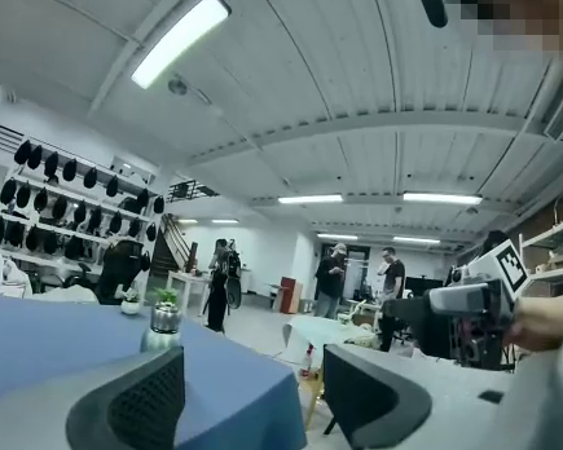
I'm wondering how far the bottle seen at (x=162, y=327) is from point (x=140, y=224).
9.2 feet.
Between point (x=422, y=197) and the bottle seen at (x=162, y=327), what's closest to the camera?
The bottle seen at (x=162, y=327).
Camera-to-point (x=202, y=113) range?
7.7 feet.
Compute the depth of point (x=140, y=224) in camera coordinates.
7.7 feet.
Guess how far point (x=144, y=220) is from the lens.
7.5 feet.
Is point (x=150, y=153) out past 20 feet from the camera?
No.
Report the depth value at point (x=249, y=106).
7.2 feet.
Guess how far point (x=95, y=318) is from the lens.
1.2 feet.
